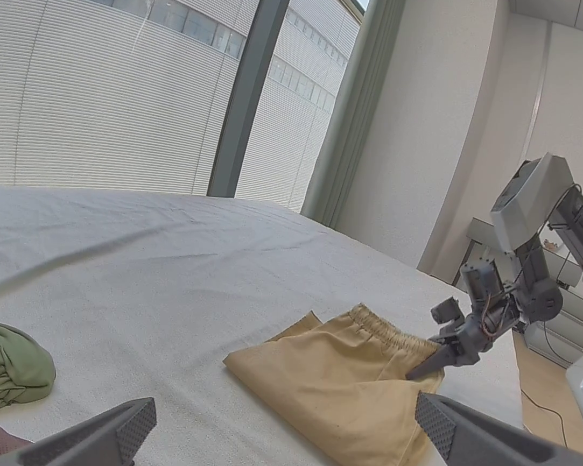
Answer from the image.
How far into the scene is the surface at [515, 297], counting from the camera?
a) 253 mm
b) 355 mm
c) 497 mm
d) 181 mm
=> b
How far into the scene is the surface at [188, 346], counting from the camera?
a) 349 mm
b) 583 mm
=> a
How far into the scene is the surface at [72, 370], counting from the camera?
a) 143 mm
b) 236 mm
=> b
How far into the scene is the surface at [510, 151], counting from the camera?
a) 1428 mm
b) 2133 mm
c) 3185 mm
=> b
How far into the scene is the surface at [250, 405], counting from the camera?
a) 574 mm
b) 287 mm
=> b
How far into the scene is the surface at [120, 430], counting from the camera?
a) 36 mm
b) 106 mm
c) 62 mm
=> c
